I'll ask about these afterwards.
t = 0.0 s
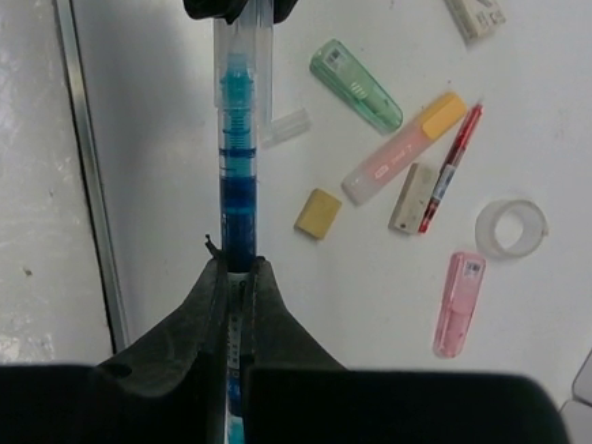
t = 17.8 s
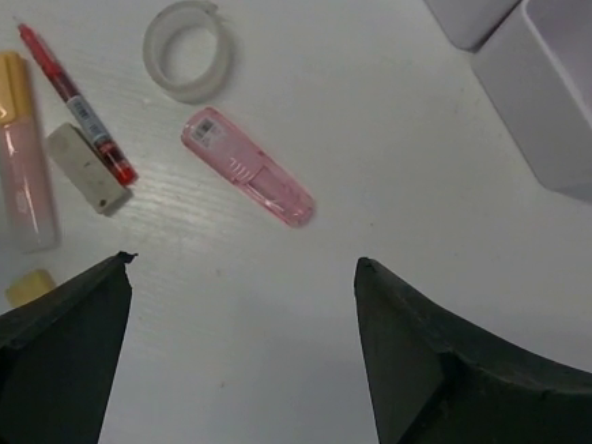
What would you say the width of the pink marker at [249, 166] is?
Roughly 24 millimetres.
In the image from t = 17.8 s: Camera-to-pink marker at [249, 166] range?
I'd say 298 millimetres.
